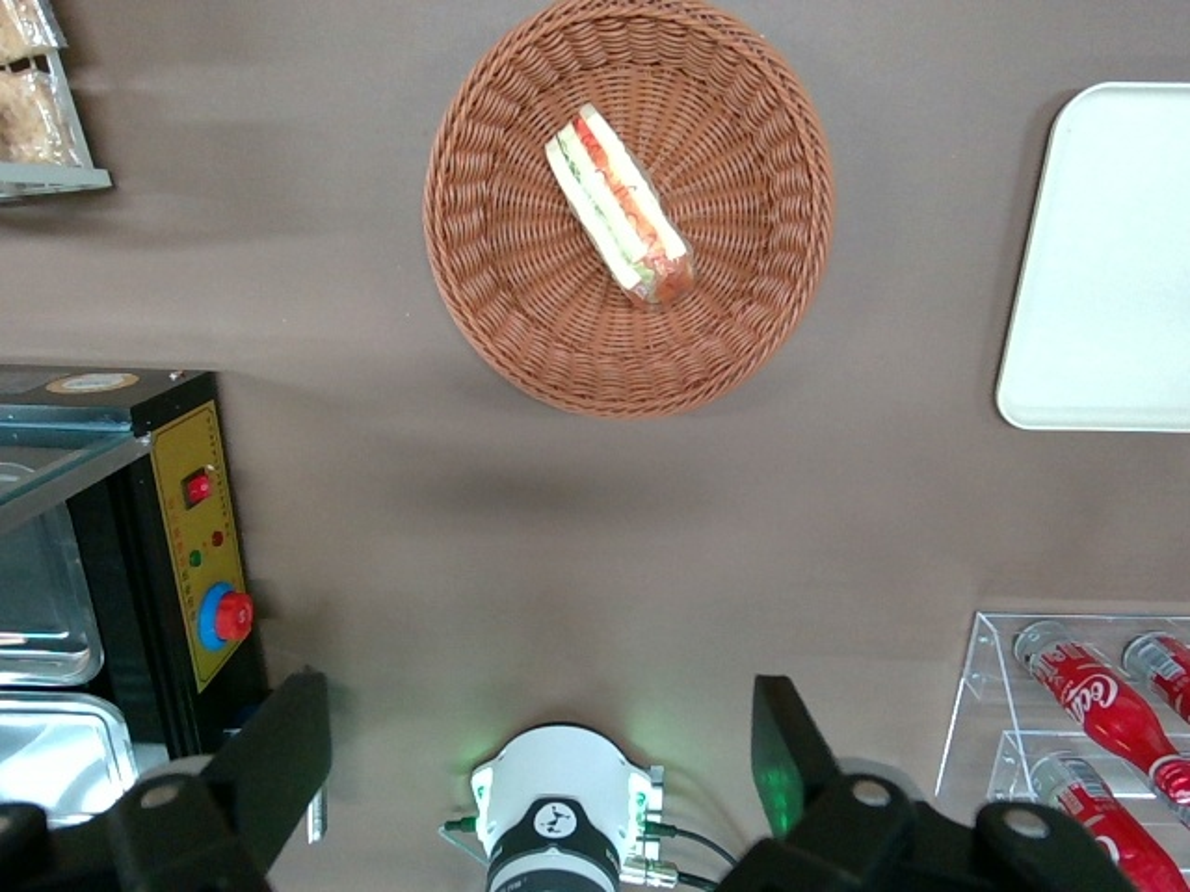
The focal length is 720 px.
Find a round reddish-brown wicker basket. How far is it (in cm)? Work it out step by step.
Pixel: (692, 88)
Edges: (424, 209), (832, 209)
Span in pixels = 832 − 424 = 408 px
Real span ≈ 29.0 cm
Depth = focal length × real span / span in pixels = 720 × 29.0 / 408 = 51.2 cm
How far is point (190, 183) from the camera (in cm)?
56.5
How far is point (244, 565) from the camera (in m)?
0.682
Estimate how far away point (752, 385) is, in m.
0.613
